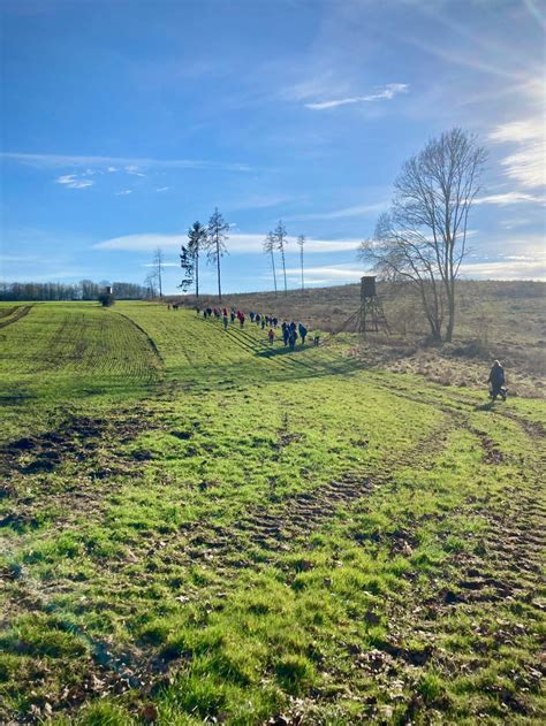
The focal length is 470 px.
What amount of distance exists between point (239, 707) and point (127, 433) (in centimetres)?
1180

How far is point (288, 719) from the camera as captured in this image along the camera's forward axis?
4754 mm

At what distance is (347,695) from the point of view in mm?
5148

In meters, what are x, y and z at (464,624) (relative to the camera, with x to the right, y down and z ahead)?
(2.66, 3.63, 6.54)

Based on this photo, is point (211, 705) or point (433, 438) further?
point (433, 438)

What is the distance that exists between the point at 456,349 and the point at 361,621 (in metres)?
37.7

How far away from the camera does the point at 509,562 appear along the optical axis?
8398 mm

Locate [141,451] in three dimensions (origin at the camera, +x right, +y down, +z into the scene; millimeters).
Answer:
(-3881, 2610, 13844)

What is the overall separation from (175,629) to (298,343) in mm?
39261

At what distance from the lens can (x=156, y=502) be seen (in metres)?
10.3

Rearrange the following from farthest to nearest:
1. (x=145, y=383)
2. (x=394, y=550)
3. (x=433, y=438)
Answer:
1. (x=145, y=383)
2. (x=433, y=438)
3. (x=394, y=550)

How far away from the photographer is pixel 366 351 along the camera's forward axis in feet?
134

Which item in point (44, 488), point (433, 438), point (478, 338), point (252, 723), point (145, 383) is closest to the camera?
point (252, 723)

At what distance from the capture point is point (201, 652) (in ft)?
18.5

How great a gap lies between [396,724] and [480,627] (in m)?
2.33

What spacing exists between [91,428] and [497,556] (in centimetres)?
1260

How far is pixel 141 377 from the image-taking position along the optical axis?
89.0ft

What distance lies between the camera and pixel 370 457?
579 inches

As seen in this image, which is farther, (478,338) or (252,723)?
(478,338)

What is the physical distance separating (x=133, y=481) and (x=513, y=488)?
32.1ft

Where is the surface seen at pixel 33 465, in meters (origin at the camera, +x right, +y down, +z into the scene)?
(-6.18, 2.65, 12.16)

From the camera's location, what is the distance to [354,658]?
5.77 m
